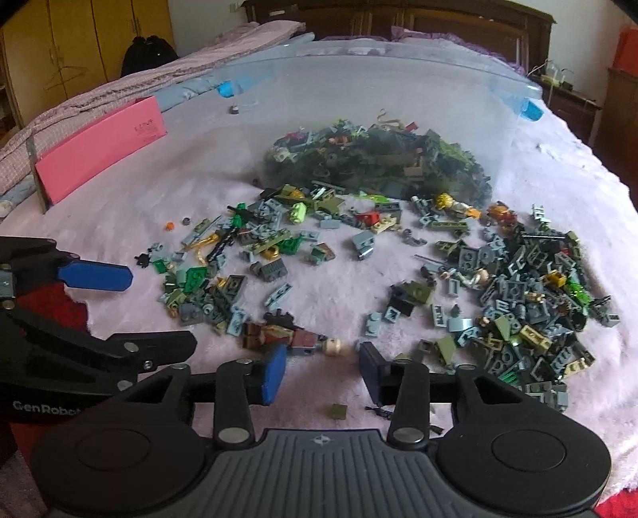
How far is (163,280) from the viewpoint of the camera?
217mm

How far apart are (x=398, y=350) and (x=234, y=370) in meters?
0.106

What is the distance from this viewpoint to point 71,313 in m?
0.189

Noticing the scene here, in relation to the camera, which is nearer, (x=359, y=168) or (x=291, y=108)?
(x=291, y=108)

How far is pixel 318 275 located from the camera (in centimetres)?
20.5

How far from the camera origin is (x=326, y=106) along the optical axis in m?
0.214

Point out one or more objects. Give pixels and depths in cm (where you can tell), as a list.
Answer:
- pink box [99, 147]: 39.9 cm
- brown minifigure [290, 339]

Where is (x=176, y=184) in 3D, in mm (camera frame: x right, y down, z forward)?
(-180, -117, 324)

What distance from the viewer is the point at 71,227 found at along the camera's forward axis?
296 millimetres

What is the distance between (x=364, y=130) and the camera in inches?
8.81

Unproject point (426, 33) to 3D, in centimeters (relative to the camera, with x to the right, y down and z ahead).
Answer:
(59.9, -139.8, 118.0)

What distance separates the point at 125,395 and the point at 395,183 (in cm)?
25.5

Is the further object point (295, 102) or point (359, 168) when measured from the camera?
point (359, 168)

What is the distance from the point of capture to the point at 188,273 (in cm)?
21.5

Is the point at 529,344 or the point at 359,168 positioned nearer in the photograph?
the point at 529,344

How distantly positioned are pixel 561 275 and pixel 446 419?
0.474 ft

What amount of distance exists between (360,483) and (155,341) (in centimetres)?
12.1

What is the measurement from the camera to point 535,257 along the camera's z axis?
0.186 metres
